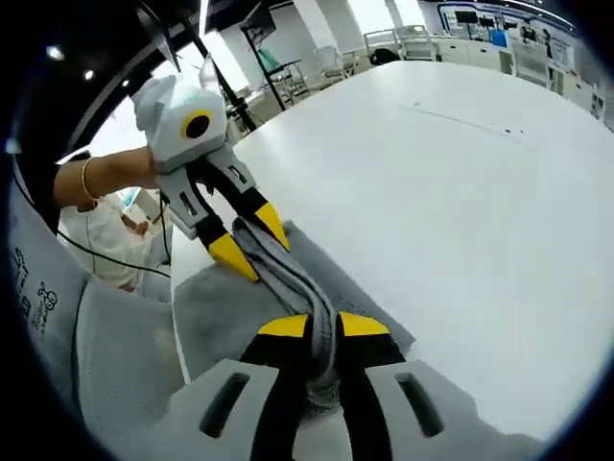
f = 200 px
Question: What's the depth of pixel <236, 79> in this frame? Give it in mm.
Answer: 3514 millimetres

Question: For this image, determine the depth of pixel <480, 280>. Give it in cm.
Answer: 12.2 centimetres

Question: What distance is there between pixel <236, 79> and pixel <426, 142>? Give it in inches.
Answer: 197.1 inches

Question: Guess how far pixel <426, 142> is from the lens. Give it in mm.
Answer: 253 millimetres

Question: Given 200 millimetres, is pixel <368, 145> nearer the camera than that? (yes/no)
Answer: no

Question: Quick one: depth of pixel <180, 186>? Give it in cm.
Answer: 15.6 centimetres

